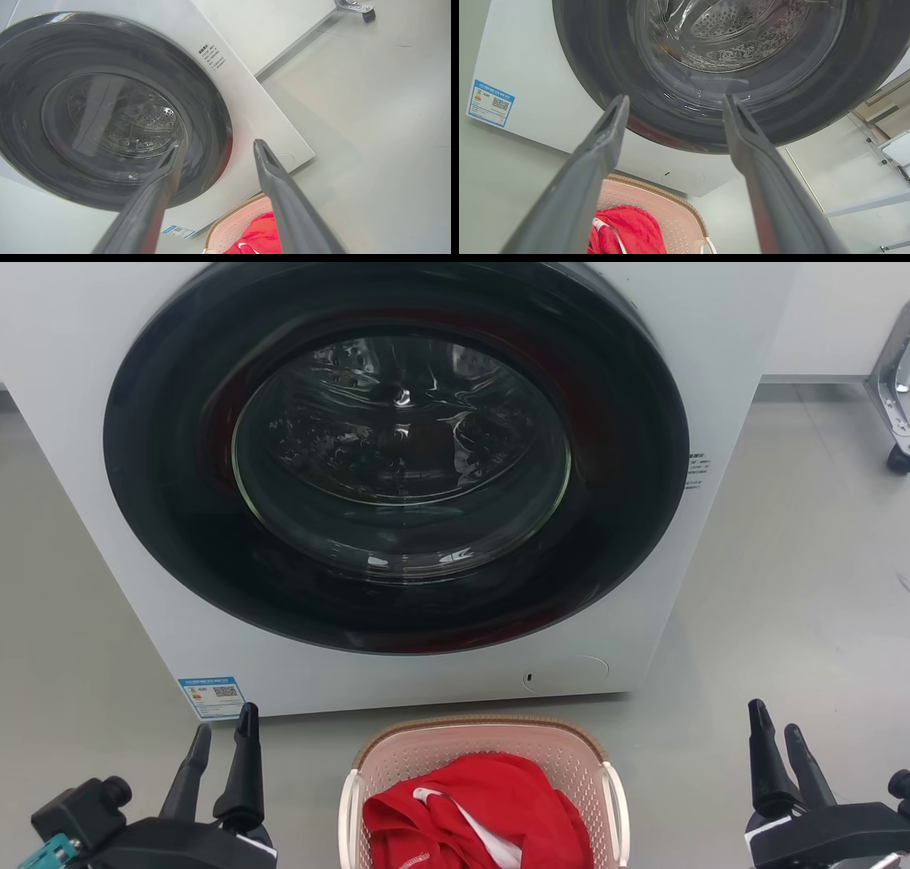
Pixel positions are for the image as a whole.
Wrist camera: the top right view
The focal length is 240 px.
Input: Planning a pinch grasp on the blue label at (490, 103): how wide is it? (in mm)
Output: 87 mm
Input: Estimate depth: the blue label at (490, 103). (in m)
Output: 0.492 m
